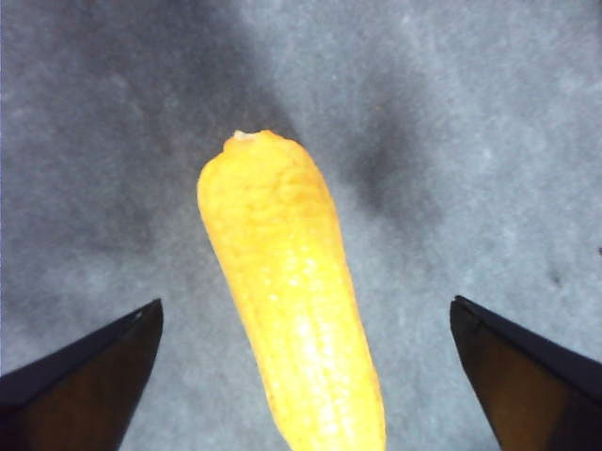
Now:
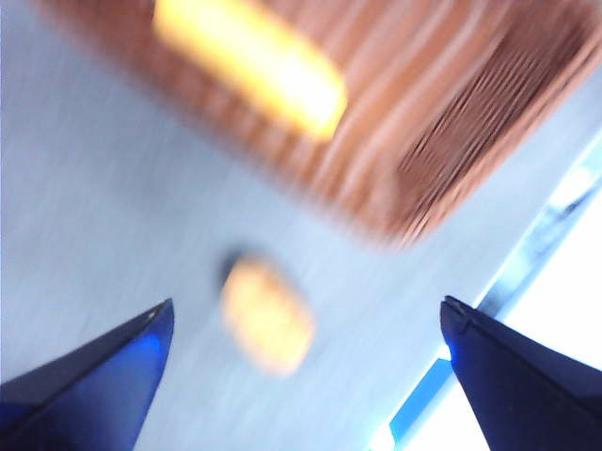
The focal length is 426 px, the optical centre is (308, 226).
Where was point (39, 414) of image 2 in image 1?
on the gripper
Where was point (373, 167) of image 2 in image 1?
out of view
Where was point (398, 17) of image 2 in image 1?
out of view
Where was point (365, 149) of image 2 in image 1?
out of view
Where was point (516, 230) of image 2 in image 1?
out of view
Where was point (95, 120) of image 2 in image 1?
[321, 78]
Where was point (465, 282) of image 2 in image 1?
out of view
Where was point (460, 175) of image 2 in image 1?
out of view
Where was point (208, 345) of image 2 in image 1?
out of view
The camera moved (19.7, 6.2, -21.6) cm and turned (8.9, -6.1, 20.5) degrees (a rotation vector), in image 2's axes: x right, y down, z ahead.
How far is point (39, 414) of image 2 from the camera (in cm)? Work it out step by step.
In image 1: it moves with the camera, so can't triangulate
Depth: about 6.3 cm
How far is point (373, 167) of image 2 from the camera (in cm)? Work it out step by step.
In image 1: out of view, so can't triangulate
Depth: about 38.7 cm
